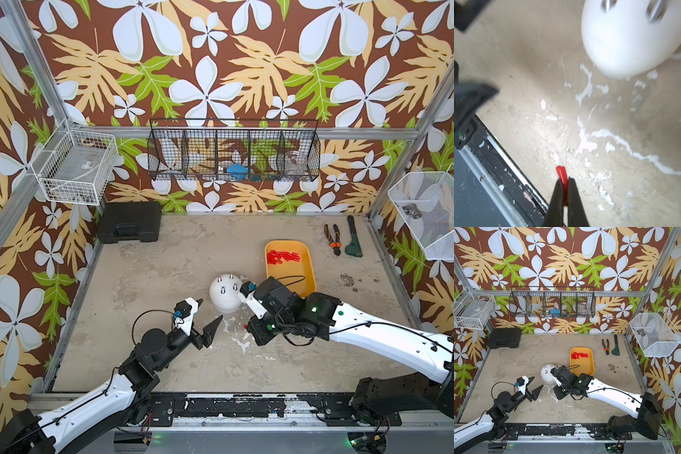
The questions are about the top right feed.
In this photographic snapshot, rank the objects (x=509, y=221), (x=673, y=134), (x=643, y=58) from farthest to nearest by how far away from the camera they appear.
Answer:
(x=509, y=221) > (x=673, y=134) > (x=643, y=58)

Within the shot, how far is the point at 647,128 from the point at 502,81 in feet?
0.96

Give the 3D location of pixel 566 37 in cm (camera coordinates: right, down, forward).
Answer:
(-0.2, -13.5, 24.6)

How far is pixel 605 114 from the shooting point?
8.84 inches

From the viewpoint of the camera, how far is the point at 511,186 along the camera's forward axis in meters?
0.27

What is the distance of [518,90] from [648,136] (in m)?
0.25

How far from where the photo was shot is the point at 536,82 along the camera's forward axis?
0.26 meters

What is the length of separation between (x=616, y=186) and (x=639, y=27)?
21.0 centimetres

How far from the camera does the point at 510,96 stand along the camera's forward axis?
0.901 ft

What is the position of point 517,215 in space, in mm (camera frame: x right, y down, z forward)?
(-101, 192, 259)

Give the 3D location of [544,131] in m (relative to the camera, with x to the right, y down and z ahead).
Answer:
(-0.044, 0.033, 0.252)

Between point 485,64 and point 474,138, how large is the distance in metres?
0.16

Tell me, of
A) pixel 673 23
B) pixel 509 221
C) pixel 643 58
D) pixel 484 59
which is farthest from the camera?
pixel 484 59

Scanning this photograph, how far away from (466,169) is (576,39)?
358mm

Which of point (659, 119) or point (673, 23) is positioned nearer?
point (673, 23)

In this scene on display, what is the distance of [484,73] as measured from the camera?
0.964ft

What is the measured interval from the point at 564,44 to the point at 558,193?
238 mm

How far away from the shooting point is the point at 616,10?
0.385ft

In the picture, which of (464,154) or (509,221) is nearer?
(509,221)

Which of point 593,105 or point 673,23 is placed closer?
point 673,23

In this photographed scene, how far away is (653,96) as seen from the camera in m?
0.21

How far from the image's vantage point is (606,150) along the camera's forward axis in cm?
22.2

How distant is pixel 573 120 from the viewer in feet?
0.78
